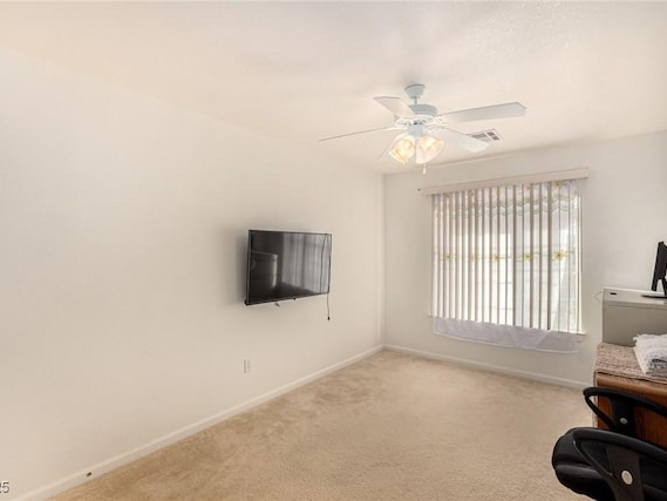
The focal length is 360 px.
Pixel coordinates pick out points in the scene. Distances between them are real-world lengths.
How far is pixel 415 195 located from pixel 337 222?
49.3 inches

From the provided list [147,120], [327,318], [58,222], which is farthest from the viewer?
[327,318]

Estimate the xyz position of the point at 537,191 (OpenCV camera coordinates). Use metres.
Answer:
(2.16, -0.62, 3.88)

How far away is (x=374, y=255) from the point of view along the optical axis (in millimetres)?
4902

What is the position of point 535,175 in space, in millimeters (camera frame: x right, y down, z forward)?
(2114, -791, 3846)

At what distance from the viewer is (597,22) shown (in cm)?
174

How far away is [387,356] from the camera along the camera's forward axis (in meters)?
4.73

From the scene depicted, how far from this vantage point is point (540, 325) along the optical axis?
12.7 ft

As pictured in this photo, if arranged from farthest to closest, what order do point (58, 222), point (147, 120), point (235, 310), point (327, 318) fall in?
point (327, 318) → point (235, 310) → point (147, 120) → point (58, 222)

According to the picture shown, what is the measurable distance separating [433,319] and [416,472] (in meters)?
2.52

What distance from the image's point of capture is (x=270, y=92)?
2.40 m

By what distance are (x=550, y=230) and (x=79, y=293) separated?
13.7 ft

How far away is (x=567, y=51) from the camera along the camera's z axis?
1970 millimetres

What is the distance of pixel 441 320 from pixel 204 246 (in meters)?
3.11

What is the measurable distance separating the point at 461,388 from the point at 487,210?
1985 mm

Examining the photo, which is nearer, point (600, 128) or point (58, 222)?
point (58, 222)

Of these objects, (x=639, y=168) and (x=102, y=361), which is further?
(x=639, y=168)

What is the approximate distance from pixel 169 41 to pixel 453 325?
4067 mm

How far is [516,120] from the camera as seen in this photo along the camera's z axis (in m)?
3.00

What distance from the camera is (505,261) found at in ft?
13.4

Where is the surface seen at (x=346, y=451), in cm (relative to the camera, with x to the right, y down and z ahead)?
(9, 141, 251)

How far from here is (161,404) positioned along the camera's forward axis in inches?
98.8

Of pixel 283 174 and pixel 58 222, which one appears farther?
pixel 283 174
